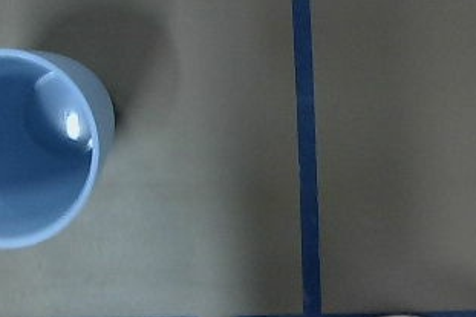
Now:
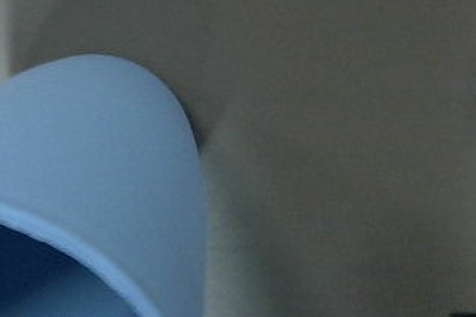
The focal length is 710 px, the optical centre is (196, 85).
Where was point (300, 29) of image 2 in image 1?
[166, 52]
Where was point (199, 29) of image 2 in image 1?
[115, 53]
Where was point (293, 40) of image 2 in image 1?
[163, 58]
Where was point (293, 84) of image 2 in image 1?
[164, 82]
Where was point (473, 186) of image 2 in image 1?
[261, 138]
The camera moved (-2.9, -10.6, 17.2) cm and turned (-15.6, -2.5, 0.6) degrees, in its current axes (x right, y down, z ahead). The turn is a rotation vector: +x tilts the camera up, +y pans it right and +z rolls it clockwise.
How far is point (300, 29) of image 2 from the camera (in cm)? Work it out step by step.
In image 1: (166, 52)
Lens distortion: small
Corrected for the turn = (166, 52) rotated by (15.6, 2.5, -0.6) degrees = (195, -149)
Disparity in y = -149 − 29 = -178 px
Pixels from centre = -149 − 85 = -234 px
Depth = (focal length × move down − pixels from centre × move ahead) ÷ disparity = (710 × (-10.6) − (-234) × 17.2) ÷ (-178) = (-7526 − (-4024.8)) ÷ (-178) = -3501.2 ÷ (-178) = 19.7 cm
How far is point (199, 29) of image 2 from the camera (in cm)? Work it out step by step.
In image 1: (115, 53)
Lens distortion: small
Corrected for the turn = (115, 53) rotated by (15.6, 2.5, -0.6) degrees = (142, -147)
Disparity in y = -147 − 29 = -176 px
Pixels from centre = -147 − 85 = -232 px
Depth = (focal length × move down − pixels from centre × move ahead) ÷ disparity = (710 × (-10.6) − (-232) × 17.2) ÷ (-176) = (-7526 − (-3990.4)) ÷ (-176) = -3535.6 ÷ (-176) = 20.1 cm
